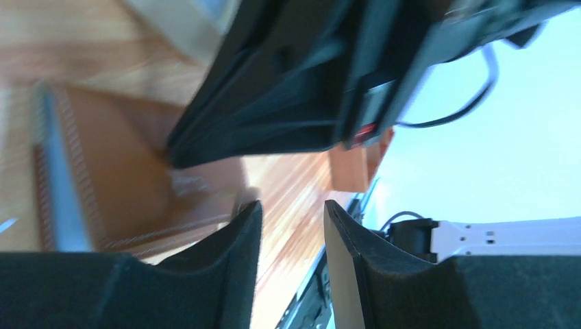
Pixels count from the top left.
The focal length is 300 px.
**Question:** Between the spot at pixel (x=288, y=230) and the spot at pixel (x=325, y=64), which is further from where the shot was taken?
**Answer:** spot at pixel (x=288, y=230)

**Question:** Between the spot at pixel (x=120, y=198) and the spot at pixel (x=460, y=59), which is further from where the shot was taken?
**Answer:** spot at pixel (x=460, y=59)

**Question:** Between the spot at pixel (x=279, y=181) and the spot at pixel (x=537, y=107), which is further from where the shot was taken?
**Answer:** spot at pixel (x=537, y=107)

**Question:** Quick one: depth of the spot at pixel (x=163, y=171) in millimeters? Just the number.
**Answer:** 134

